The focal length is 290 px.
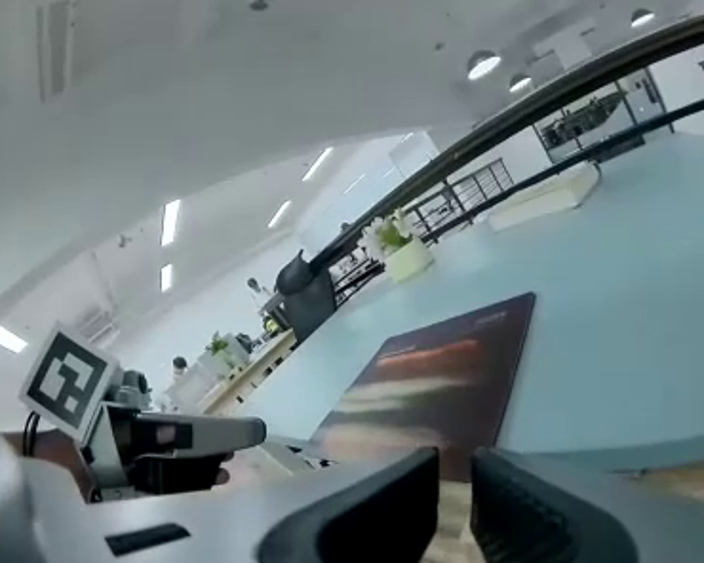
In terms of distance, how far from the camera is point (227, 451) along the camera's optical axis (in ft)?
0.716

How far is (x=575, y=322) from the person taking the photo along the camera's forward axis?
0.171 meters

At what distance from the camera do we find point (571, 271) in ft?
0.772

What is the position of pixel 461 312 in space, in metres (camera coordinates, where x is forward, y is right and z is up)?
(0.335, 0.133, -0.038)

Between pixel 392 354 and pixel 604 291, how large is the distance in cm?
25.9

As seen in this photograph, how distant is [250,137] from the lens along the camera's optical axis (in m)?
2.910

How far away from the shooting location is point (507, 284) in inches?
12.50

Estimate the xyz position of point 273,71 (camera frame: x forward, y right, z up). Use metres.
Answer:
(3.054, -1.029, 2.345)

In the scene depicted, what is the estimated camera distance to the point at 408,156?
5.756 m

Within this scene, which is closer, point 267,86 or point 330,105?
point 267,86

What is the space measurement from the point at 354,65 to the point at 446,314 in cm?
466.6

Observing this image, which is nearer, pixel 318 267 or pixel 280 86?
pixel 318 267

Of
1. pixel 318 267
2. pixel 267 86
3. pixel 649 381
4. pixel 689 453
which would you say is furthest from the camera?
pixel 267 86

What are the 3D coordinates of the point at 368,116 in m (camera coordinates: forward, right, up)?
(3.956, 0.116, 2.353)

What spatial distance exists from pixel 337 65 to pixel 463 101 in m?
3.701

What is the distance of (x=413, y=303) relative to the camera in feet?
1.686

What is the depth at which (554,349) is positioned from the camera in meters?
0.165

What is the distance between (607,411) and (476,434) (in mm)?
82

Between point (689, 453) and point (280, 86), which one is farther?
point (280, 86)

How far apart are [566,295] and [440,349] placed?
14.0 centimetres

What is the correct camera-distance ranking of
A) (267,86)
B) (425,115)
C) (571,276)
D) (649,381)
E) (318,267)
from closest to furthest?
(649,381)
(571,276)
(318,267)
(267,86)
(425,115)

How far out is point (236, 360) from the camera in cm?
200.0

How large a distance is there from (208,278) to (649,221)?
7.559m
